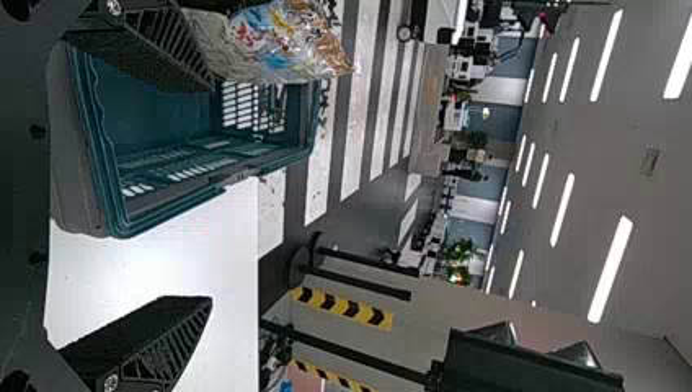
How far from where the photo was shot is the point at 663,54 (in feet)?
11.481

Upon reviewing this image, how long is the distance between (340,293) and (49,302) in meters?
2.518

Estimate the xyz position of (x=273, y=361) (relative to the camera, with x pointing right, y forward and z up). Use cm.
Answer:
(-52.1, 252.3, -120.0)

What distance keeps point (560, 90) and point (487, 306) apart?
7.005m

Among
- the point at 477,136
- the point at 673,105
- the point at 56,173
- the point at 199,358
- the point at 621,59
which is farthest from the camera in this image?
the point at 477,136

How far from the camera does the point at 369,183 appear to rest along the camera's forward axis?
428.3 centimetres

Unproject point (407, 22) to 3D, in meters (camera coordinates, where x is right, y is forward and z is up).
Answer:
(0.773, 4.461, 2.183)

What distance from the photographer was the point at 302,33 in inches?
12.86

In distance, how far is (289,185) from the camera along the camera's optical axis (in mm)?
2388

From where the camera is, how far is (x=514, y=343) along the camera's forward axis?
1.739 metres

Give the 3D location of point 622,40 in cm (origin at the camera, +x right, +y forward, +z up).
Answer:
(369.5, 468.6, 206.6)

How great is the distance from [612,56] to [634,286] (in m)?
3.502

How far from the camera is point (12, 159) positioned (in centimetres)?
12.7

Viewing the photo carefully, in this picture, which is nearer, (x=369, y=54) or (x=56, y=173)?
(x=56, y=173)

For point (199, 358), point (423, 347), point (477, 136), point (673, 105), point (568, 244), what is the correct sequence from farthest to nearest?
point (477, 136) → point (568, 244) → point (673, 105) → point (423, 347) → point (199, 358)

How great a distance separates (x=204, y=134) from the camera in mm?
502

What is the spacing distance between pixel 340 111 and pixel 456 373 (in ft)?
6.898

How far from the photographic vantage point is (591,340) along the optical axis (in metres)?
2.489

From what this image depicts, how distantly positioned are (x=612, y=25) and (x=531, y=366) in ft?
18.614

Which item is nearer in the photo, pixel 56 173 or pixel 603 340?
pixel 56 173

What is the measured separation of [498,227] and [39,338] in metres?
14.548

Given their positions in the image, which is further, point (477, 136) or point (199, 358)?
point (477, 136)

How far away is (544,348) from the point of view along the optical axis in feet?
7.732
